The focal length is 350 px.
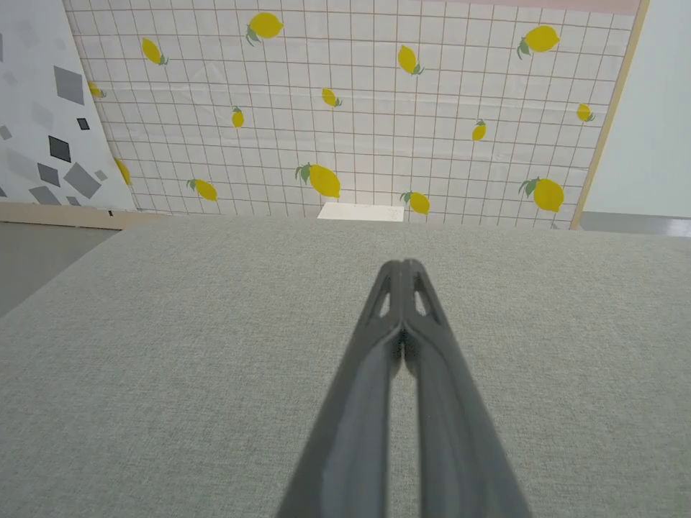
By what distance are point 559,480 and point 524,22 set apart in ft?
2.75

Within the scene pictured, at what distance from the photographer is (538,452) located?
0.19 metres

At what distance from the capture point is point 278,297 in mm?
322

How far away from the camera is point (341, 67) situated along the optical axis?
2.628 feet

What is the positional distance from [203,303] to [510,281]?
0.28 metres

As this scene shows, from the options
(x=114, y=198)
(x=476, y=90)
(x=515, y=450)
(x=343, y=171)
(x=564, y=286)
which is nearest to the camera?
(x=515, y=450)

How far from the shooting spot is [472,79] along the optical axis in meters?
0.76

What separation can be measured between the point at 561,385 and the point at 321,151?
32.25 inches

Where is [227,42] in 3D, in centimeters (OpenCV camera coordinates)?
(-27.0, -49.5, 81.6)

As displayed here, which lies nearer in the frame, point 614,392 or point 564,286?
point 614,392

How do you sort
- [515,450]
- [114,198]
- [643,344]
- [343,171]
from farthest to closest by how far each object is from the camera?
[114,198] → [343,171] → [643,344] → [515,450]

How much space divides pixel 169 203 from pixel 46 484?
1.01m

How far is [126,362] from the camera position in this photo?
10.81 inches

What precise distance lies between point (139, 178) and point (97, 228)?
28.4 cm

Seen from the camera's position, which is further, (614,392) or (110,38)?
(110,38)

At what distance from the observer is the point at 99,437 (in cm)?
22.6

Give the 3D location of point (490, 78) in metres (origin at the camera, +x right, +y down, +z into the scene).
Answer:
(0.326, -0.410, 0.751)

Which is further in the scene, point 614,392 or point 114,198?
point 114,198

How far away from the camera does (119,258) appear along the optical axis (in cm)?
40.4

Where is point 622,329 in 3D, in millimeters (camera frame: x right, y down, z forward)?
(221, 58, 258)

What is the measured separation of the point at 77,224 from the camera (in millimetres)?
1227

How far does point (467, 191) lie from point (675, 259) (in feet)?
1.97

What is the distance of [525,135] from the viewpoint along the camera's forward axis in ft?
2.63
